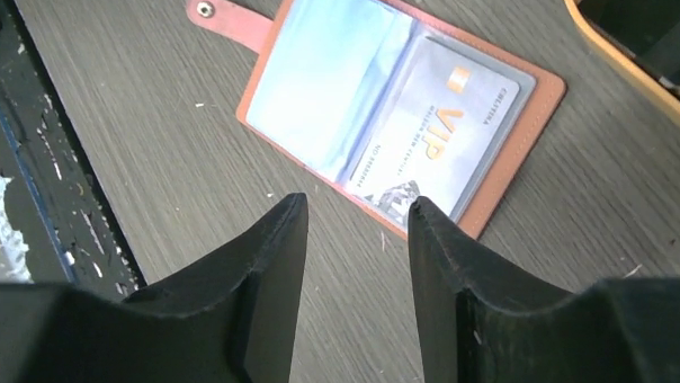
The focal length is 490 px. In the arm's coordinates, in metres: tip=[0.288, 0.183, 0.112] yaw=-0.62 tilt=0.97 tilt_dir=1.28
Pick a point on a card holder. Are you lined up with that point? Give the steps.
Card holder: at (388, 100)
Spot straight below the gripper: (439, 188)
Offset right in the picture ~ -0.025 m
Offset up in the picture ~ 0.042 m
Picture right, in the arm's axes = (cos(yaw), sin(yaw)) = (cos(-0.62), sin(-0.62)) = (0.814, -0.581)
Picture up, in the arm's axes = (-sin(yaw), cos(yaw)) = (0.581, 0.814)
Move = offset right * picture right + offset up * picture up = -0.025 * (0.814, -0.581) + 0.042 * (0.581, 0.814) = (0.004, 0.049) m
New position = tip + move = (0.288, 0.183) + (0.004, 0.049) = (0.292, 0.232) m
Distance to move = sqrt(0.004**2 + 0.049**2) = 0.049 m
Lined up (within 0.02 m)? 0.049 >= 0.02, so no
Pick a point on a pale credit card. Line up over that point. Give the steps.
Pale credit card: at (438, 123)
Spot straight below the gripper: (439, 188)
Offset right in the picture ~ 0.000 m
Offset up in the picture ~ 0.031 m
Picture right, in the arm's axes = (cos(yaw), sin(yaw)) = (cos(-0.62), sin(-0.62)) = (0.814, -0.581)
Picture up, in the arm's axes = (-sin(yaw), cos(yaw)) = (0.581, 0.814)
Move = offset right * picture right + offset up * picture up = 0.000 * (0.814, -0.581) + 0.031 * (0.581, 0.814) = (0.018, 0.025) m
New position = tip + move = (0.288, 0.183) + (0.018, 0.025) = (0.306, 0.208) m
Distance to move = sqrt(0.018**2 + 0.025**2) = 0.031 m
Lined up before moving (within 0.02 m)? 0.031 >= 0.02, so no
